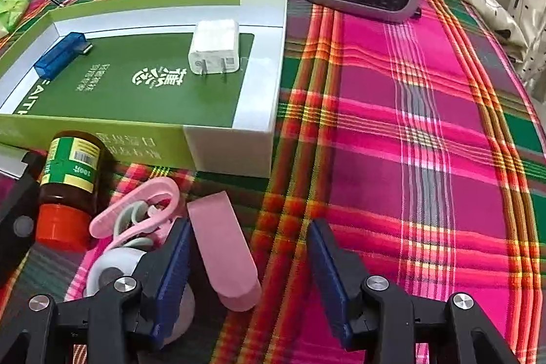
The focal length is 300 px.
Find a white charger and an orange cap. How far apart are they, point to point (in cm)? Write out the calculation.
White charger: pixel (214, 46), depth ~ 18.6 cm
Orange cap: pixel (63, 228), depth ~ 11.1 cm
Difference in the image plane ~ 11.8 cm
Depth difference = 18.6 - 11.1 = 7.5 cm
Distance = sqrt(difference in the image plane**2 + depth difference**2) = sqrt(11.8**2 + 7.5**2) = 14.0 cm
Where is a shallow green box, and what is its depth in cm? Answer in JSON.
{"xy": [74, 122], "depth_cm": 13.2}
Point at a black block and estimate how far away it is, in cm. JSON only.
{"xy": [6, 229], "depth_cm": 11.1}
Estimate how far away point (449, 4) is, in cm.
29.2
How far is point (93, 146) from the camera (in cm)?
13.5
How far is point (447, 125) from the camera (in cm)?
16.5
